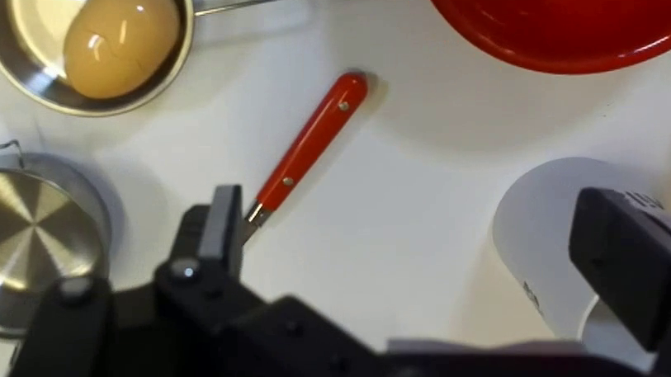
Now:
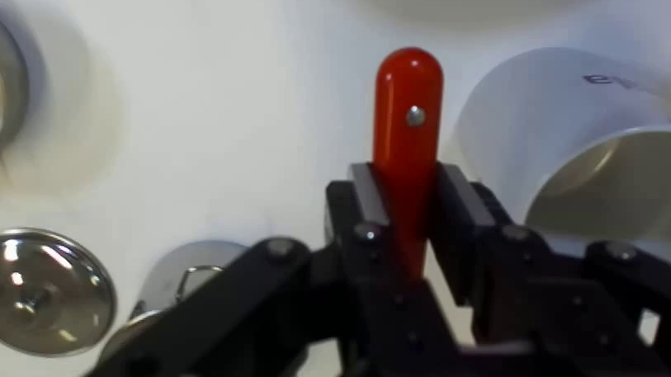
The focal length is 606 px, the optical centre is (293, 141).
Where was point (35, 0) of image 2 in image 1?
[116, 157]
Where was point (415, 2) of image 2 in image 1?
[448, 132]
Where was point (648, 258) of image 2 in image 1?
on the gripper
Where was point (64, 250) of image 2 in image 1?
hidden
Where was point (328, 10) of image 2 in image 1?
[375, 144]
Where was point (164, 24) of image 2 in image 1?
[232, 167]
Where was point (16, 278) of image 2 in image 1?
out of view
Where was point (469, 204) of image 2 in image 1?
on the gripper
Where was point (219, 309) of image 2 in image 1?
on the gripper
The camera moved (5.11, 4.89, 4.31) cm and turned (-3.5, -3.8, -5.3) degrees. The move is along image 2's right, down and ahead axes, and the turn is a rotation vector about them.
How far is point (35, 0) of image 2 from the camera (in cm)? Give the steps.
In image 1: (116, 157)
Lens distortion: small
Without the rotation = (116, 157) rotated by (3.5, 3.8, 5.3) degrees = (160, 106)
Parallax in x = 160 - 35 = 125 px
Pixels from centre = 160 - 293 = -133 px
Depth = (focal length * move right - pixels from centre * move ahead) / parallax = (606 * 5.11 - (-133) * 4.31) / 125 = (3096.66 - (-573.23)) / 125 = 3669.89 / 125 = 29.4 cm
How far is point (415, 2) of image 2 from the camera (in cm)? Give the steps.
In image 1: (448, 132)
Lens distortion: small
Without the rotation = (448, 132) rotated by (3.5, 3.8, 5.3) degrees = (494, 111)
Parallax in y = 111 - 2 = 109 px
Pixels from centre = 111 - 141 = -30 px
Depth = (focal length * move down - pixels from centre * move ahead) / parallax = (606 * 4.89 - (-30) * 4.31) / 109 = (2963.34 - (-129.3)) / 109 = 3092.64 / 109 = 28.4 cm
